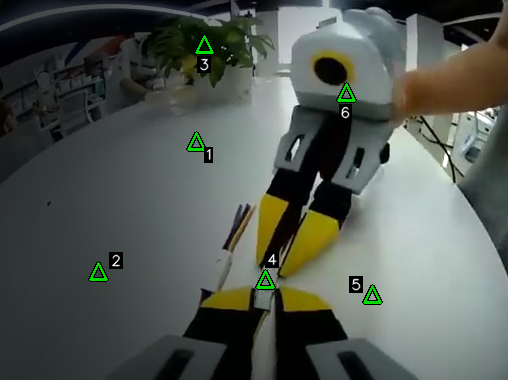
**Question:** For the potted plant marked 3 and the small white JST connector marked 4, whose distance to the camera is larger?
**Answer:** potted plant

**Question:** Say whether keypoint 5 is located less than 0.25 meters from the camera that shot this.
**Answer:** Yes

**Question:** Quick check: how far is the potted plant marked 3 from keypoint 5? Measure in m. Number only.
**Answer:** 0.673

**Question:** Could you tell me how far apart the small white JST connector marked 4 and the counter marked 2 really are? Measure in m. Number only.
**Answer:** 0.140

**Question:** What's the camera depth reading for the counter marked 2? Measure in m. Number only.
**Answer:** 0.136

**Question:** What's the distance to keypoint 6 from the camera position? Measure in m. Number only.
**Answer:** 0.125

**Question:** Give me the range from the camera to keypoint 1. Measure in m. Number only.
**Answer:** 0.362

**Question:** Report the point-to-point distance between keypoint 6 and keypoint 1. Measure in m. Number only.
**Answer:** 0.289

